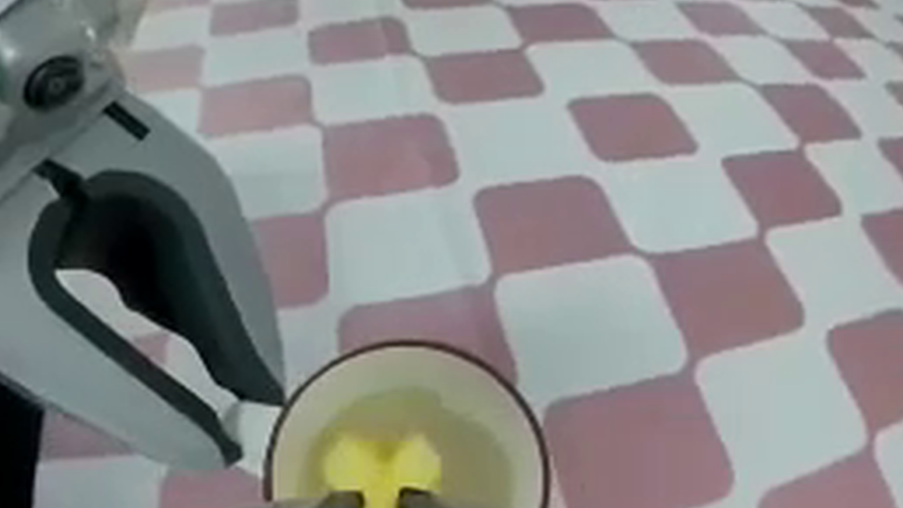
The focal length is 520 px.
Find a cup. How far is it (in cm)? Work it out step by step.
Position in the image: (390, 387)
Opposite edges: (281, 415), (540, 434)
Size in pixels = sqrt((540 - 281)^2 + (434 - 415)^2) = 260 px
True size ≈ 7.8 cm
Distance from the camera = focal length * true size / size in pixels = 520 * 7.8 / 260 = 15.6 cm
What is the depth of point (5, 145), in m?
0.12
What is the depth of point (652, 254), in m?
0.28
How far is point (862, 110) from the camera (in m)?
0.36
